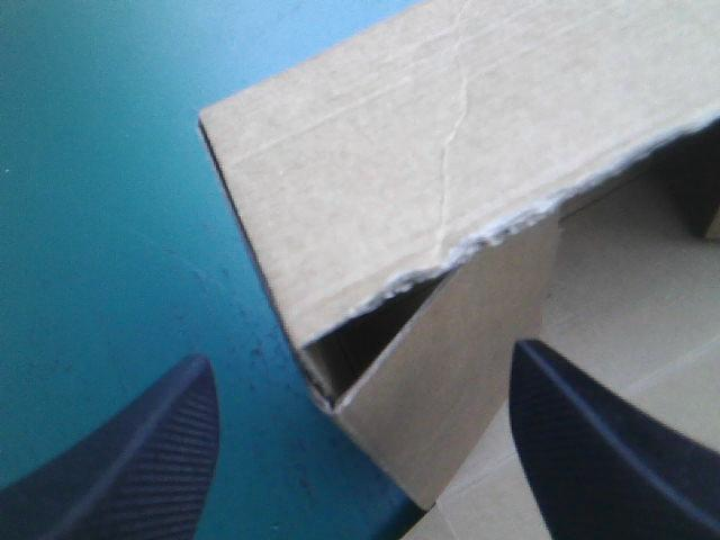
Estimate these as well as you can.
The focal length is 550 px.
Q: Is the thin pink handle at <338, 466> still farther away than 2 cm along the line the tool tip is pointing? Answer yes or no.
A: I can't answer that: there isn't a thin pink handle in the photo.
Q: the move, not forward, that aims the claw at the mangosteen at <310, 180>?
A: I can't see the mangosteen here.
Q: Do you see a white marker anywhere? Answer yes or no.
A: no
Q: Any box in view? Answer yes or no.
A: yes
